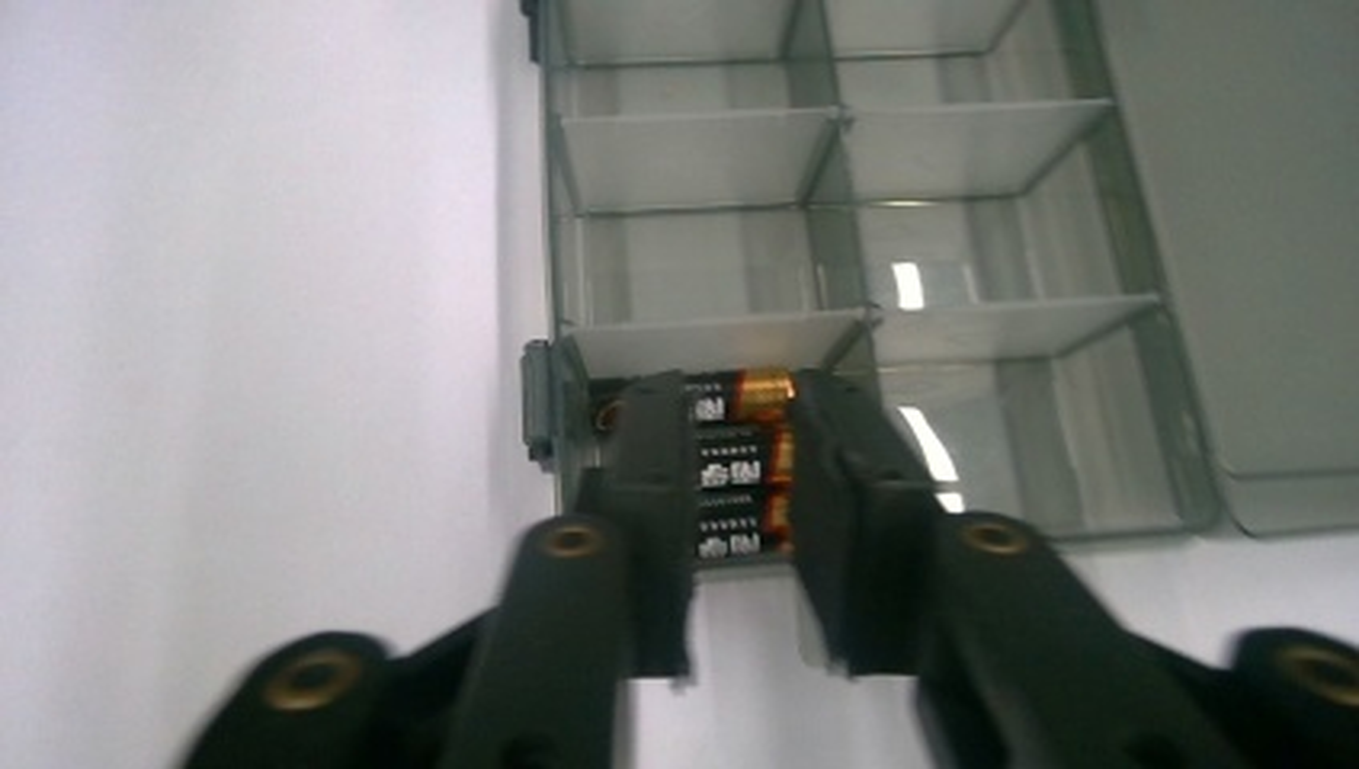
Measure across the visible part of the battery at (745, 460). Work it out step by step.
Real size: about 1.4 cm
Edges: (744, 429), (747, 486)
Size in pixels = sqrt((747 - 744)^2 + (486 - 429)^2) = 57 px
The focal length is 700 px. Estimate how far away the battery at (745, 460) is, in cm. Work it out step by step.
Distance from the camera = focal length * real size / size in pixels = 700 * 1.4 / 57 = 17.2 cm
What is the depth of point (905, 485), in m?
0.076
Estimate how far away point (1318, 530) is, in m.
0.178
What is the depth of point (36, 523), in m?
0.167
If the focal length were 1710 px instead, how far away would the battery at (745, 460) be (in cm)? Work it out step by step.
Distance from the camera = focal length * real size / size in pixels = 1710 * 1.4 / 57 = 42.0 cm
